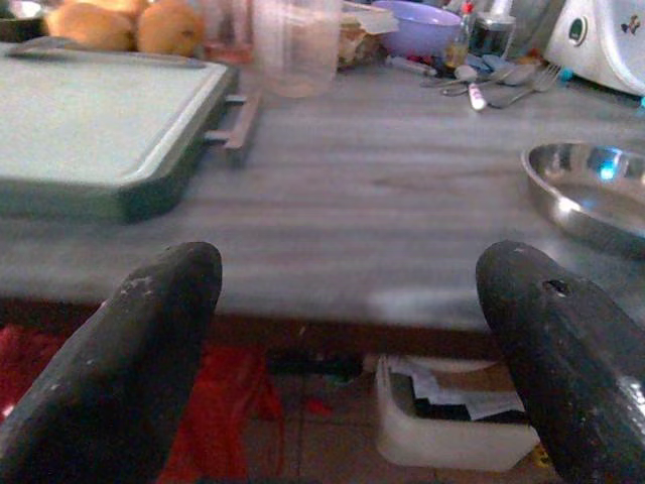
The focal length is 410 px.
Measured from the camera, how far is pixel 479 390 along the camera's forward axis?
67.4 centimetres

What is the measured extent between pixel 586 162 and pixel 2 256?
0.37 m

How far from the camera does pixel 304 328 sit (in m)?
0.19

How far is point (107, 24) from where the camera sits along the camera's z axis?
425 millimetres

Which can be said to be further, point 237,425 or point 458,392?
point 458,392

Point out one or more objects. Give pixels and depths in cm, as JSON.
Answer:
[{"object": "tabletop", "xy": [382, 202], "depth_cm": 26.1}]

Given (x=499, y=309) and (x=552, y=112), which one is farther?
(x=552, y=112)

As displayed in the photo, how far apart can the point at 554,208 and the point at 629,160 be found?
0.09 metres

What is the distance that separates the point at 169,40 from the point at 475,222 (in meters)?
0.39

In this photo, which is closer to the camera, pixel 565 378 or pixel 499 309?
pixel 565 378

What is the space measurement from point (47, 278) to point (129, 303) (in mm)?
150

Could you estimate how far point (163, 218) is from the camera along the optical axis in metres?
0.23

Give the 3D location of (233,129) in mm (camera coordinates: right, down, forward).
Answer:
(-72, -87, 318)

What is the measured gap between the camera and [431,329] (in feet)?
0.63

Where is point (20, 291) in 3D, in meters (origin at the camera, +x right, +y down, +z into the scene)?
(-0.136, 0.022, 0.182)

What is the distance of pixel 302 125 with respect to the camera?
0.35 metres

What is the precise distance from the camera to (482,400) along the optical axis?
26.19 inches

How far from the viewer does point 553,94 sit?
20.42 inches
